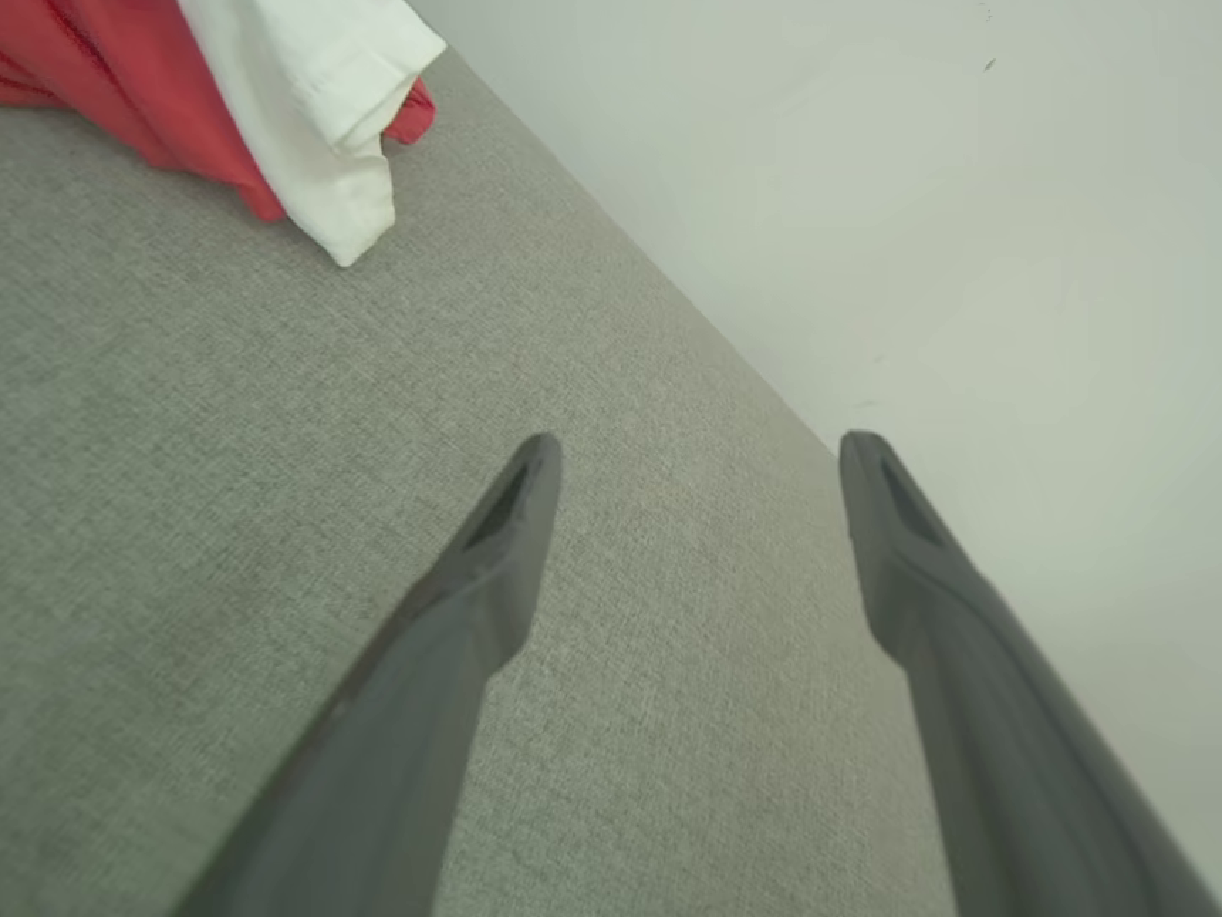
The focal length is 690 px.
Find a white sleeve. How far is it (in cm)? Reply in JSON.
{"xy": [314, 44], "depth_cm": 17.6}
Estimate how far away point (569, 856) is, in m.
0.182
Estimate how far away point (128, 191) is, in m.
0.186
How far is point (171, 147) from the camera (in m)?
0.184
